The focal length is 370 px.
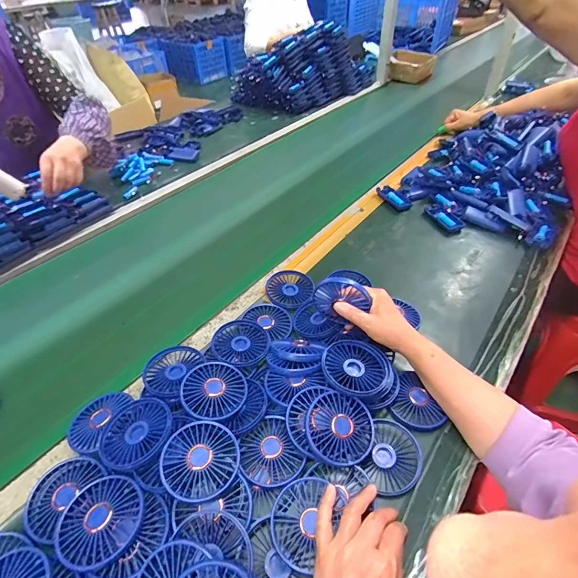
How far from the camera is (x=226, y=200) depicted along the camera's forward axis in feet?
3.771

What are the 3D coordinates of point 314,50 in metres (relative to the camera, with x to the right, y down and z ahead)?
(0.083, -0.787, 1.225)

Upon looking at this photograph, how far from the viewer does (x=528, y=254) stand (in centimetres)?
73.8

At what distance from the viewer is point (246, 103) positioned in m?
1.325

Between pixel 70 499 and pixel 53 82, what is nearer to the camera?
pixel 70 499

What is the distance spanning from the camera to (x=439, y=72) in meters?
2.235

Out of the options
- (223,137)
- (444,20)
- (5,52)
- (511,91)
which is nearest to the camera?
(5,52)

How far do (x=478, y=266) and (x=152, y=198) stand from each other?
0.759 m

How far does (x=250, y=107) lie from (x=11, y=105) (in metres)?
0.713

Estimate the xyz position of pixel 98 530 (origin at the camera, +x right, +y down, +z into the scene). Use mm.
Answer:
(-196, 248, 381)

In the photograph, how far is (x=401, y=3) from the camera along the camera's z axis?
67.34 inches

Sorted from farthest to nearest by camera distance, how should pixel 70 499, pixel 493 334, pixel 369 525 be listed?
pixel 493 334
pixel 70 499
pixel 369 525

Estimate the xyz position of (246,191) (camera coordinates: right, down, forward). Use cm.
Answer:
(-13.5, -31.1, 119.0)

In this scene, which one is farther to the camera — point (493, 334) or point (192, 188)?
point (192, 188)

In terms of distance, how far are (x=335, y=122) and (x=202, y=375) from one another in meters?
0.992

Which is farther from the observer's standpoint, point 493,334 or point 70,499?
point 493,334

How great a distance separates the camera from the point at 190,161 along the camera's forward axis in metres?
1.027

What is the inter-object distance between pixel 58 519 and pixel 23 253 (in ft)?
1.777

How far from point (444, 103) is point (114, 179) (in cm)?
114.2

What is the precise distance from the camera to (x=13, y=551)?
38.1cm

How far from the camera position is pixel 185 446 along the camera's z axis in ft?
1.421

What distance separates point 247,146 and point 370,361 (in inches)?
32.07

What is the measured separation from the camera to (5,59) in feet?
2.788
